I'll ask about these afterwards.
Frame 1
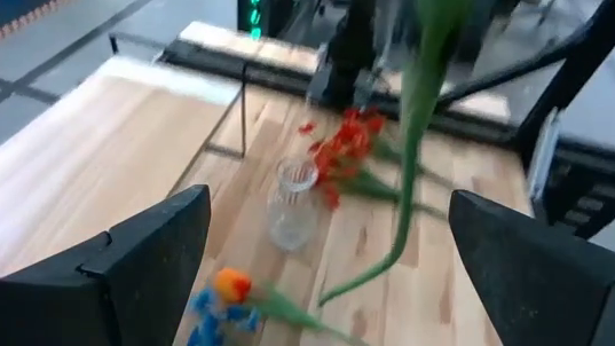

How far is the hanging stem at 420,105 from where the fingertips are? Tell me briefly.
43 mm.

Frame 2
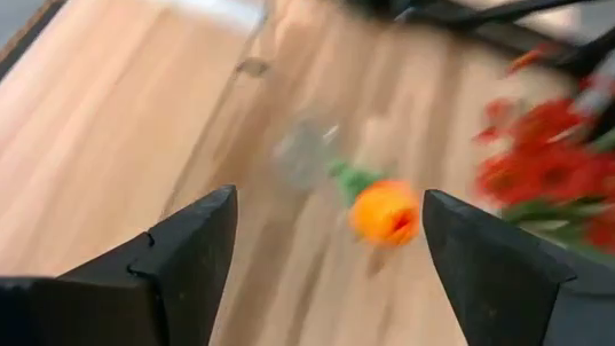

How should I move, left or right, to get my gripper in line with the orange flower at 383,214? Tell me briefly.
It's right for the orange flower at 383,214.

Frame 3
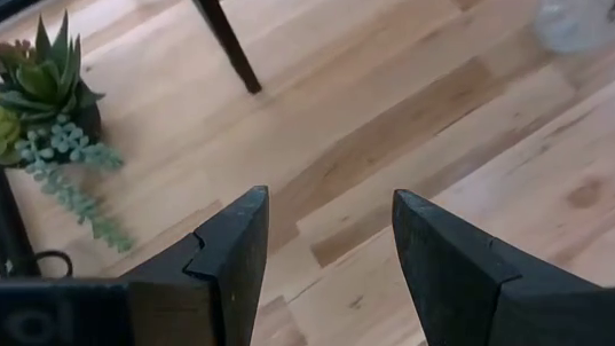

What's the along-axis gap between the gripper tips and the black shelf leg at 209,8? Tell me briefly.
146 mm or so.

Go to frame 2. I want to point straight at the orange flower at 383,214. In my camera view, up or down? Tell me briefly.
Shift down.

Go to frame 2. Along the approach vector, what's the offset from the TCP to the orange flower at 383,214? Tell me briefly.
The orange flower at 383,214: 75 mm.

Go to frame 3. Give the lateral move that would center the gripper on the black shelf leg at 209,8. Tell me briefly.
For the black shelf leg at 209,8: 68 mm left.

